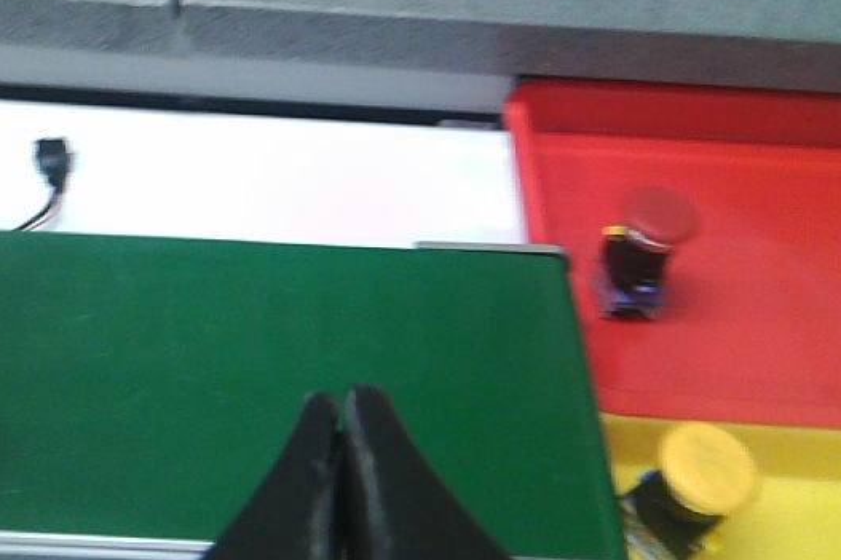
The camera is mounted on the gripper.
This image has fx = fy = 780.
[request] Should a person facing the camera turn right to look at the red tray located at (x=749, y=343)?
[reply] no
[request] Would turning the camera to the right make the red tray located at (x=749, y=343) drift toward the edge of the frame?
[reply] no
